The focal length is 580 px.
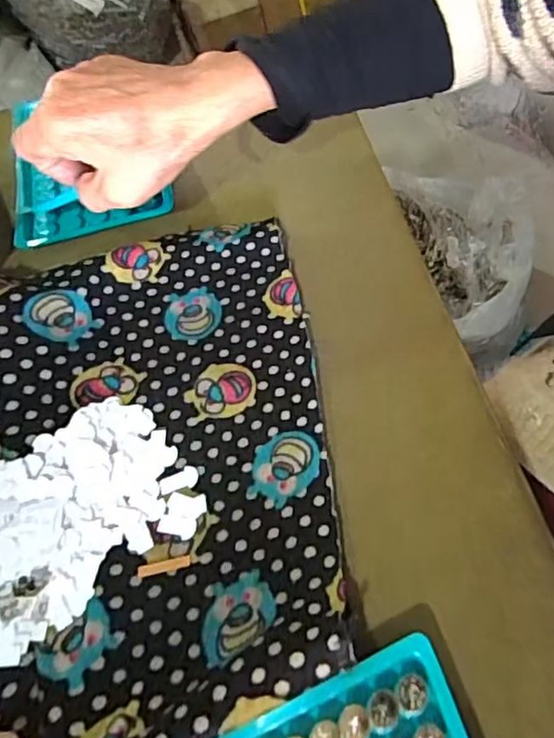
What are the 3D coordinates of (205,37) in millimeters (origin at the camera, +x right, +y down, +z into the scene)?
(-198, -892, 1452)

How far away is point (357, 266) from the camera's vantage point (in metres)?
0.36

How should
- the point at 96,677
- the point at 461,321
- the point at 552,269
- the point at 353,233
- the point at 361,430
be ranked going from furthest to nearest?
the point at 552,269 > the point at 461,321 > the point at 353,233 > the point at 361,430 > the point at 96,677

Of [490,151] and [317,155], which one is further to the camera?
[490,151]

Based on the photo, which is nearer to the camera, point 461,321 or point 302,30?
point 302,30

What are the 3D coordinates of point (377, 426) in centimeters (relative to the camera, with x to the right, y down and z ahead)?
(5.5, 2.7, 31.2)

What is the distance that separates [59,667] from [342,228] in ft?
0.83

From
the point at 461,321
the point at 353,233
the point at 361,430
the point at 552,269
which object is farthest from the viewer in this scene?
the point at 552,269

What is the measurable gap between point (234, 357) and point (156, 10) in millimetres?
1422

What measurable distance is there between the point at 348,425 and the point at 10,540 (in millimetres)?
156

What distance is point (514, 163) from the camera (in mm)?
1216

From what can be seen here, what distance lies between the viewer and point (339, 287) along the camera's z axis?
35.0 centimetres

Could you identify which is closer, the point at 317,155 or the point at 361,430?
the point at 361,430

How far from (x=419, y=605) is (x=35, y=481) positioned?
18.3 centimetres

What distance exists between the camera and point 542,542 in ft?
0.91

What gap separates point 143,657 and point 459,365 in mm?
191

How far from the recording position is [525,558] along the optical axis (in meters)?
0.28

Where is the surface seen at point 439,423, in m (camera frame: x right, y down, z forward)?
(0.087, 0.026, 0.307)

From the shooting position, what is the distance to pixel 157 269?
0.36 m

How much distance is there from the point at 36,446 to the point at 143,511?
0.207ft

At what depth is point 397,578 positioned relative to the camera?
28.3 cm

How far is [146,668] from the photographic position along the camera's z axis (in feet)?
0.93

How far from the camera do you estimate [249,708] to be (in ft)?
0.84
